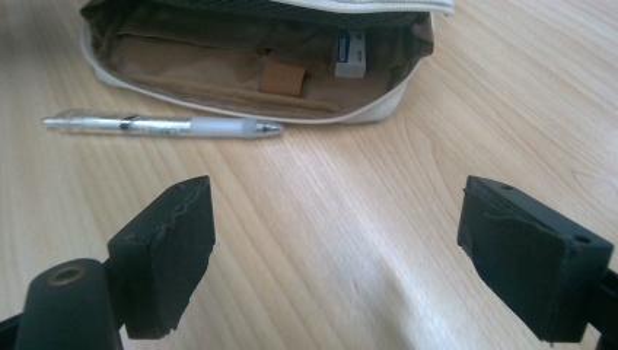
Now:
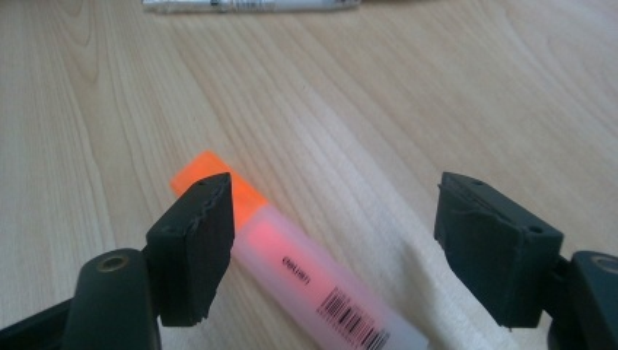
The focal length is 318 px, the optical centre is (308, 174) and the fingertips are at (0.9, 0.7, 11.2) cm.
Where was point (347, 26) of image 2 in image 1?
[268, 158]
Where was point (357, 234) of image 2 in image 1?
out of view
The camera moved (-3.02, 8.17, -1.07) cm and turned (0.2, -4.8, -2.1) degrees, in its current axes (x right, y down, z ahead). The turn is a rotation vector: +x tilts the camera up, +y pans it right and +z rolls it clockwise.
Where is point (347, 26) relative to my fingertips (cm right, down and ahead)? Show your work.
Same point in image 1: (268, 158)
Lens distortion: small
Corrected for the turn = (268, 158) rotated by (-0.2, 4.8, 2.1) degrees = (295, 158)
Parallax in y = 158 - 26 = 132 px
Pixels from centre = 158 - 174 = -16 px
Depth = (focal length * move down - pixels from centre * move ahead) / parallax = (318 * 8.17 - (-16) * (-1.07)) / 132 = (2598.06 - 17.12) / 132 = 2580.94 / 132 = 19.6 cm
Right of the camera = (x - centre x) * depth / focal length = (347 - 308) * 19.6 / 318 = 2.4 cm
Down from the camera = (y - centre y) * depth / focal length = (26 - 174) * 19.6 / 318 = -9.1 cm
Offset = (right, down, depth) - fingertips = (2.4, -9.1, 19.6) - (0.9, 0.7, 11.2) = (1.5, -9.8, 8.4) cm
Is that point where the fingertips would close? no
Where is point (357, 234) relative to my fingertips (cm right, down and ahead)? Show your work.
Same point in image 1: out of view, so can't triangulate
Depth by eye ≈ 13.2 cm
Right of the camera = (x - centre x) * depth / focal length = (357 - 308) * 13.2 / 318 = 2.0 cm
Down from the camera = (y - centre y) * depth / focal length = (234 - 174) * 13.2 / 318 = 2.5 cm
Offset = (right, down, depth) - fingertips = (2.0, 2.5, 13.2) - (0.9, 0.7, 11.2) = (1.1, 1.8, 2.0) cm
Is that point where the fingertips would close? no
